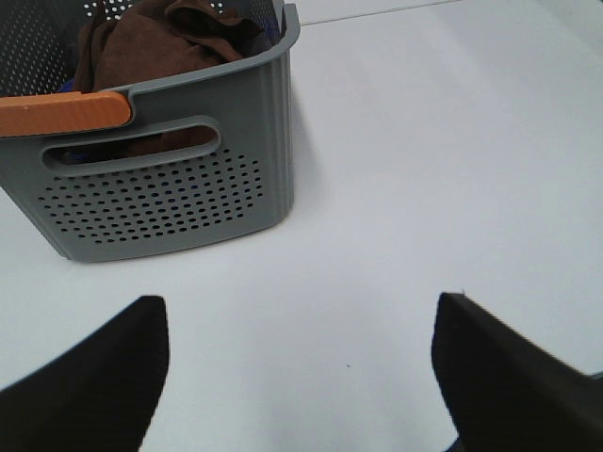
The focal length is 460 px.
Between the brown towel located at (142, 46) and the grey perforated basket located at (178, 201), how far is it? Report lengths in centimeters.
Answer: Somewhere around 15.9 centimeters.
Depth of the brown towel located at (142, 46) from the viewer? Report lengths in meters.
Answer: It's about 0.429 meters away.
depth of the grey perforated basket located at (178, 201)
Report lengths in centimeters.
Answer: I'd estimate 37.7 centimeters.
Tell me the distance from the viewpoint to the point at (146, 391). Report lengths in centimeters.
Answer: That's 10.5 centimeters.
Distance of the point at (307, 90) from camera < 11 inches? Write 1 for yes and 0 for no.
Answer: 0
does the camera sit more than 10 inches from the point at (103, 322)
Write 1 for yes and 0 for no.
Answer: 1
